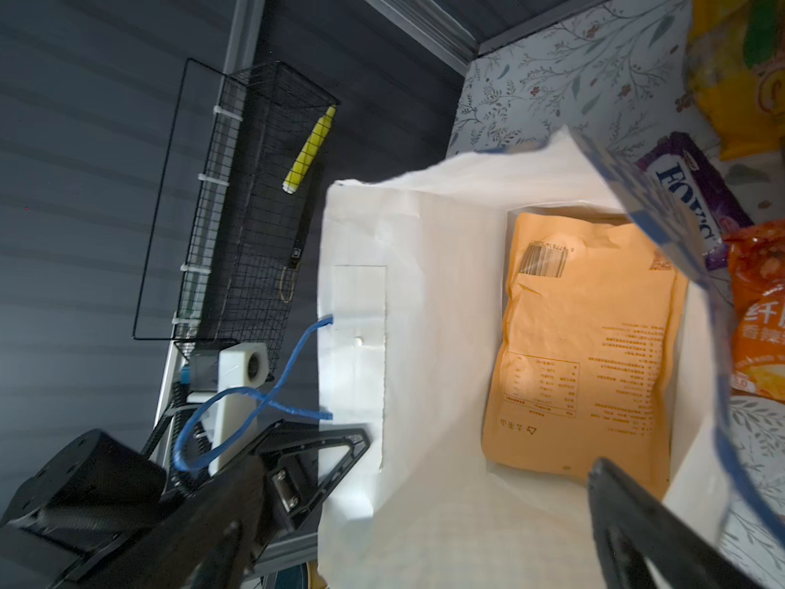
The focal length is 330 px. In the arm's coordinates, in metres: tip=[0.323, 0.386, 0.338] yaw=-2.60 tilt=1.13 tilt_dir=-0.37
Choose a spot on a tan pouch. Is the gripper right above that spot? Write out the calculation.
Tan pouch: at (596, 293)
Going straight down, the gripper lands at: (719, 427)
Offset right in the image ~ -0.036 m
Offset up in the image ~ 0.102 m
Image right, in the arm's axes = (cos(yaw), sin(yaw)) = (cos(-2.60), sin(-2.60)) = (-0.857, -0.516)
Image up, in the arm's axes = (-sin(yaw), cos(yaw)) = (0.516, -0.857)
Move = offset right * image right + offset up * image up = -0.036 * (-0.857, -0.516) + 0.102 * (0.516, -0.857) = (0.083, -0.069) m
Target = tip + move = (0.323, 0.386) + (0.083, -0.069) = (0.406, 0.317) m
Distance to move = sqrt(0.083**2 + (-0.069)**2) = 0.108 m
Lined up (within 0.02 m)? 0.108 >= 0.02, so no
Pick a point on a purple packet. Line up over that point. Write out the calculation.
Purple packet: at (675, 162)
Going straight down, the gripper lands at: (719, 427)
Offset right in the image ~ 0.027 m (measured parallel to the ground, though from here the point appears left of the landing spot)
Offset up in the image ~ 0.224 m
Image right, in the arm's axes = (cos(yaw), sin(yaw)) = (cos(-2.60), sin(-2.60)) = (-0.857, -0.516)
Image up, in the arm's axes = (-sin(yaw), cos(yaw)) = (0.516, -0.857)
Move = offset right * image right + offset up * image up = 0.027 * (-0.857, -0.516) + 0.224 * (0.516, -0.857) = (0.092, -0.206) m
Target = tip + move = (0.323, 0.386) + (0.092, -0.206) = (0.415, 0.180) m
Distance to move = sqrt(0.092**2 + (-0.206)**2) = 0.226 m
Lined up already (within 0.02 m)? 0.226 >= 0.02, so no
